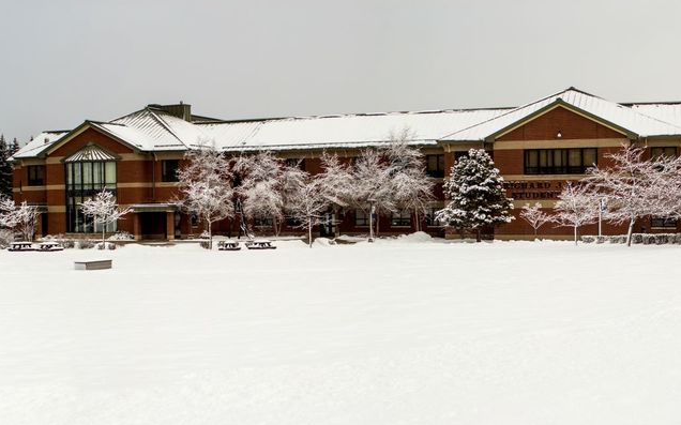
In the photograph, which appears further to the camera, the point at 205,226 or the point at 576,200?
the point at 205,226

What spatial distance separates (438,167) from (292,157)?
11416 millimetres

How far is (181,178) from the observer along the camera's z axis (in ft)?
205

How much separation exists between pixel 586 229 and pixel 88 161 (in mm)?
36960

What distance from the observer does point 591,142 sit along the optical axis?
184 ft

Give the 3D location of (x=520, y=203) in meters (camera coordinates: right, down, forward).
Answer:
(12.21, -0.58, 56.77)

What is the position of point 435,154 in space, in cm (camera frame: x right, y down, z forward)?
(702, -428, 6209)

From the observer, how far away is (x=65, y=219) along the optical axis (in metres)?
64.9

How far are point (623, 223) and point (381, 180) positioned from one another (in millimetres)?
16517

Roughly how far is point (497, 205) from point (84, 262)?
28.2 m

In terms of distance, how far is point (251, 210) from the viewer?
61.3 meters

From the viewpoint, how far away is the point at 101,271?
35196mm

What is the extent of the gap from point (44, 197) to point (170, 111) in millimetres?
13124

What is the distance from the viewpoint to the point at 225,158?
65582 millimetres

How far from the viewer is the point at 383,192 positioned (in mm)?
58812

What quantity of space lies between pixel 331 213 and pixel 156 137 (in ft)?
49.9

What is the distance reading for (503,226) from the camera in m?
56.6

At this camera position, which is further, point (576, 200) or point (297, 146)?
point (297, 146)

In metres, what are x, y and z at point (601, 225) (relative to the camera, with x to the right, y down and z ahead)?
(16.47, 0.81, 52.95)

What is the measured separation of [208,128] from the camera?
7059 centimetres
